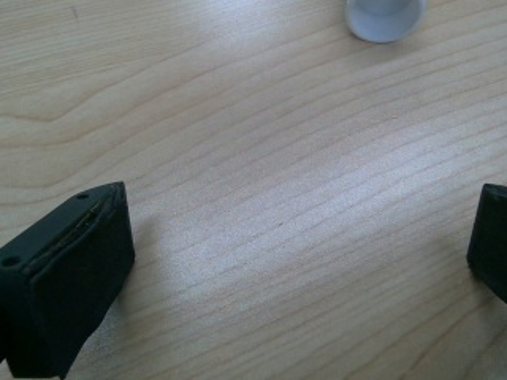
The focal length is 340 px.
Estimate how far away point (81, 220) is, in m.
0.07
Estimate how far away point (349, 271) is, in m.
0.09
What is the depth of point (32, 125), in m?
0.11
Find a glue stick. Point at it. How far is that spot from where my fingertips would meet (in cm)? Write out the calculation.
Where the fingertips would meet: at (295, 209), depth ≈ 11.2 cm
Glue stick: at (385, 18), depth ≈ 11.7 cm
Forward = object depth − fingertip depth = 11.7 − 11.2 = 0.5 cm
Right of the fingertips ≈ 3.1 cm
Down from the fingertips ≈ -6.5 cm
Total distance = √(forward² + right² + down²) = √(0.5² + 3.1² + (-6.5)²) = 7.2 cm
